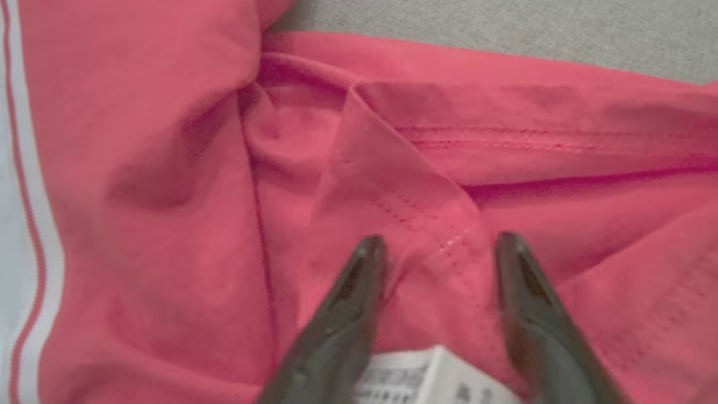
Of the surface at (1, 260) and the surface at (23, 387), the one in front from the camera's view is the surface at (23, 387).
Between the surface at (502, 30) and the surface at (111, 161), the object deeper in the scene is the surface at (502, 30).
The distance of the surface at (111, 161) from the surface at (216, 148) is about 1.0 inches.
